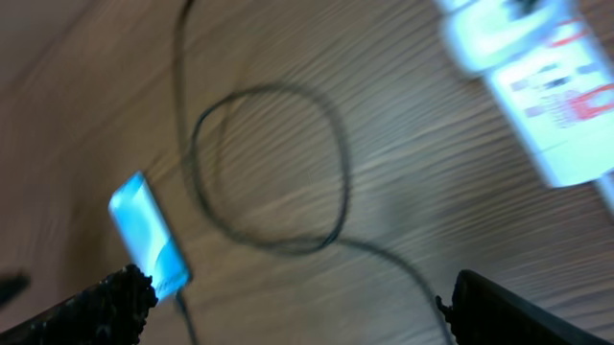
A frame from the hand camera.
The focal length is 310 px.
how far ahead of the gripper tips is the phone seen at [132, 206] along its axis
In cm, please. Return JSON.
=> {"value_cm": 28.2}
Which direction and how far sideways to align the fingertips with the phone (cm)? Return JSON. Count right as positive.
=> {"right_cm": -23.0}
